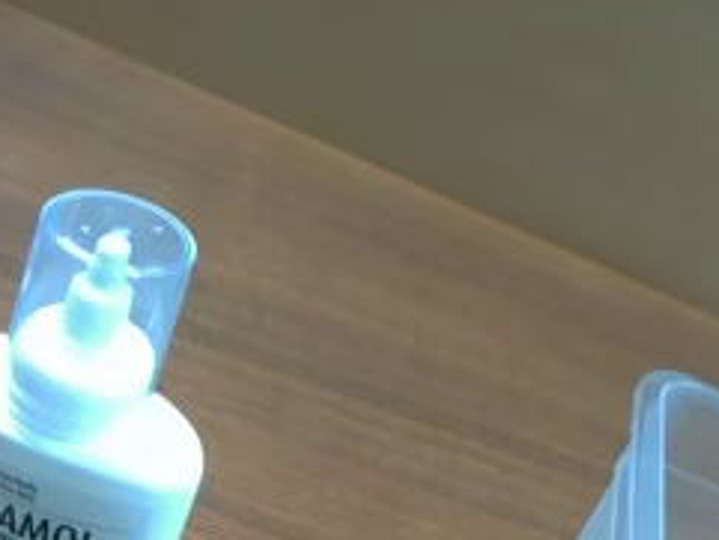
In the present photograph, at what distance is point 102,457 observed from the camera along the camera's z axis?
20.7 cm

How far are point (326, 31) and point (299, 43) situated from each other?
0.061 ft

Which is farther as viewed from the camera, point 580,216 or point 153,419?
point 580,216

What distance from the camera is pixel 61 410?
203 millimetres

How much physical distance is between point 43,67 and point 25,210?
152 mm

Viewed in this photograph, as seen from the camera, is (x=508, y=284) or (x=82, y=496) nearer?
(x=82, y=496)

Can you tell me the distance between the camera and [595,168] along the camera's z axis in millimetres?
596

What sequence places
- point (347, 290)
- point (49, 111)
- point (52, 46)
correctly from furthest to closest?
point (52, 46), point (49, 111), point (347, 290)

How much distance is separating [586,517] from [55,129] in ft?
1.05

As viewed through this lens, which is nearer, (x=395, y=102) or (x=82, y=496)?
(x=82, y=496)

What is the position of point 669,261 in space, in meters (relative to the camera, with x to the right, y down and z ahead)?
(0.205, -0.006, 0.616)

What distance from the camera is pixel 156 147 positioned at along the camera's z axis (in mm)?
537

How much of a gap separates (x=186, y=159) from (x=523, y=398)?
0.731 ft

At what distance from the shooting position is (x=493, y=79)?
1.908ft

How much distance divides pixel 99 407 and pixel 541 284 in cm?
39.7

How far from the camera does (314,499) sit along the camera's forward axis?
0.35 metres

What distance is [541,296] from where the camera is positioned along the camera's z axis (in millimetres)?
555

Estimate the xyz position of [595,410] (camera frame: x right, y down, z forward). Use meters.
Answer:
(0.119, 0.070, 0.472)

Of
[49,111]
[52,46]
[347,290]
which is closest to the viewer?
[347,290]

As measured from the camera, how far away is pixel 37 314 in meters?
0.20

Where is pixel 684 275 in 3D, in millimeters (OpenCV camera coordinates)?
(216, 3, 618)

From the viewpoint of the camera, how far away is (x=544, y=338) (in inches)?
20.29

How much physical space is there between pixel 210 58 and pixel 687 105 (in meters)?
0.29
